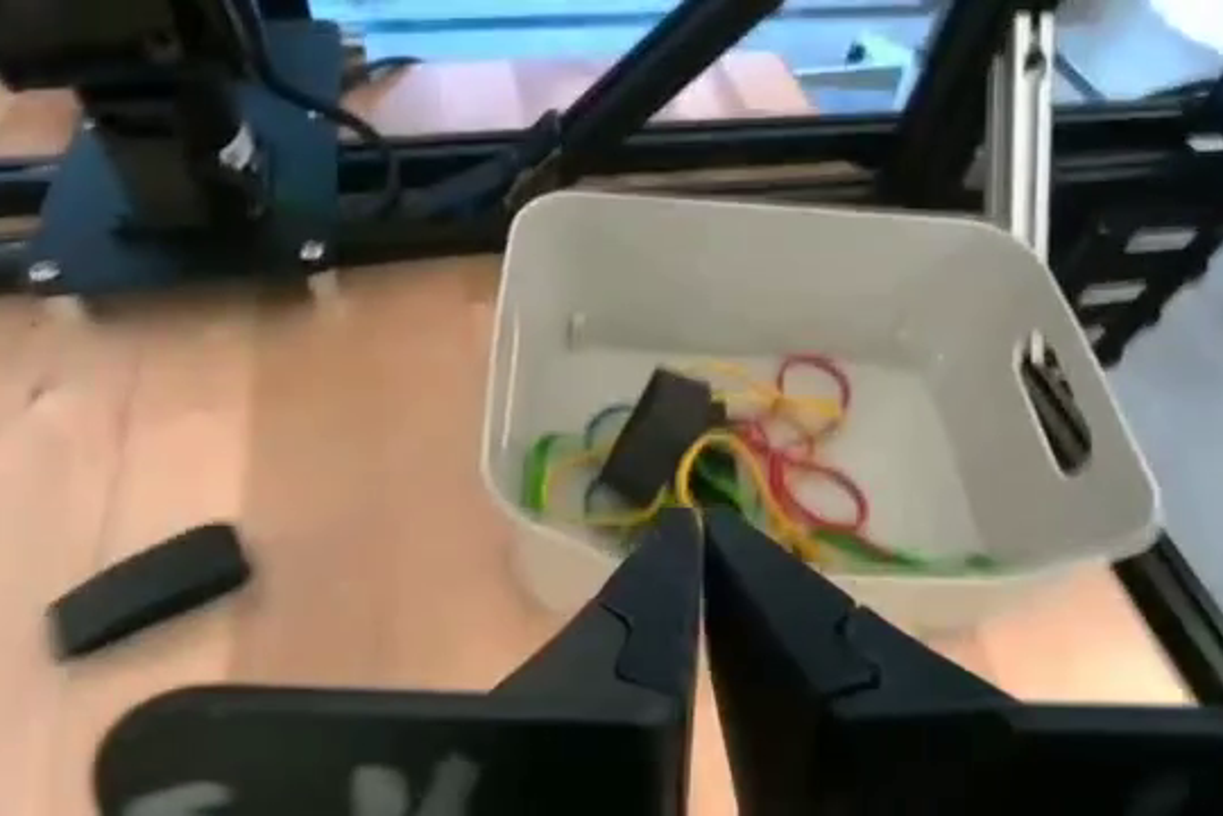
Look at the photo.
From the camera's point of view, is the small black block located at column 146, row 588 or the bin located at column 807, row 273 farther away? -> The bin.
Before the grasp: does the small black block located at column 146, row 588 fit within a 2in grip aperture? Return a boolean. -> True
